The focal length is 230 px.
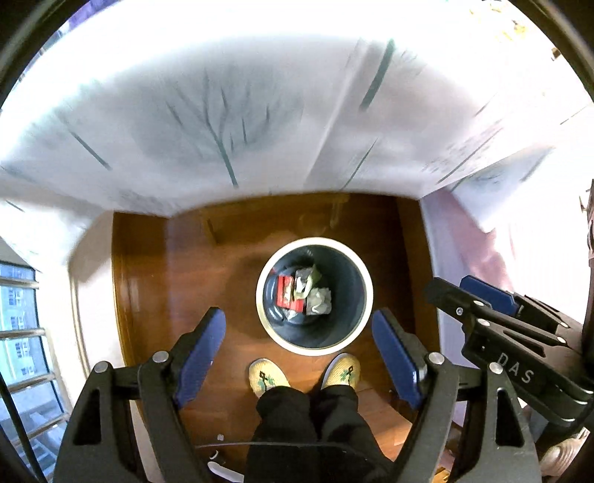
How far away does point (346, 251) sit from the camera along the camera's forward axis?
1.583 feet

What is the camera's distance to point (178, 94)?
0.275 feet

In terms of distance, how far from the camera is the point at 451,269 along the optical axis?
39.8 cm

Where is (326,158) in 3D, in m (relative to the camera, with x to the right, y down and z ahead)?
(0.025, -0.078, 0.181)

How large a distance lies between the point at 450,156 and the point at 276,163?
0.17 m

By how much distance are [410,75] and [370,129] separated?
2.27 inches

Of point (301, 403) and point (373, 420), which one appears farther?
point (373, 420)

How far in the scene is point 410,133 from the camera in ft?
0.48

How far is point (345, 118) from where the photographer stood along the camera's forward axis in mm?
130

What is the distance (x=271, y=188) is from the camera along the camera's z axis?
0.23 meters

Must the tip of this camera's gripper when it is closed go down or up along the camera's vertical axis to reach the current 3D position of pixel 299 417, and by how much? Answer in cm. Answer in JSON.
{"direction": "down", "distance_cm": 37.4}

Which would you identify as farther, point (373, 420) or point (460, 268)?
point (373, 420)

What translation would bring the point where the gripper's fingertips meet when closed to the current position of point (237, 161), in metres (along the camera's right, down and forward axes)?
(-0.045, -0.104, 0.034)

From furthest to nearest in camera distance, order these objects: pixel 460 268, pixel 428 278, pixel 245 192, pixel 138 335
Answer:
pixel 138 335 → pixel 428 278 → pixel 460 268 → pixel 245 192

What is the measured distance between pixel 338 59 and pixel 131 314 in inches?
32.51

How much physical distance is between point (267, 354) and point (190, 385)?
63.4 cm

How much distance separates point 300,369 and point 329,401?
14.0 cm

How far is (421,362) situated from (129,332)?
2.659 feet

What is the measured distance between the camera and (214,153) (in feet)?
0.48

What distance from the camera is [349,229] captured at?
731mm

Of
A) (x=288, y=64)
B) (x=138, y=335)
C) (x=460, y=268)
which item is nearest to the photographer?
(x=288, y=64)

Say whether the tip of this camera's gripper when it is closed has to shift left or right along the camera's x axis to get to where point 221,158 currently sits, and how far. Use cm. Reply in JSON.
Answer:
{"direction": "left", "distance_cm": 5.6}

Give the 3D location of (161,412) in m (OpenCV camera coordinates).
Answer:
(-0.040, 0.048, 0.047)

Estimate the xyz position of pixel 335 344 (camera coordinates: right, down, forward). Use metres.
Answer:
(0.080, 0.191, 0.436)

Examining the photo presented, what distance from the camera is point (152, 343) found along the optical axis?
59.6 centimetres

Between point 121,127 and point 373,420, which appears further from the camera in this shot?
point 373,420

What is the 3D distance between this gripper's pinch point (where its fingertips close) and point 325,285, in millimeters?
564
